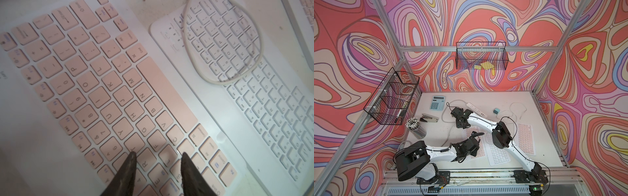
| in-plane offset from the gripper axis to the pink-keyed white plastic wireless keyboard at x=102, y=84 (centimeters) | left by 5.1; up by 5.1 |
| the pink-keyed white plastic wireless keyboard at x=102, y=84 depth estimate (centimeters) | 10.1 |
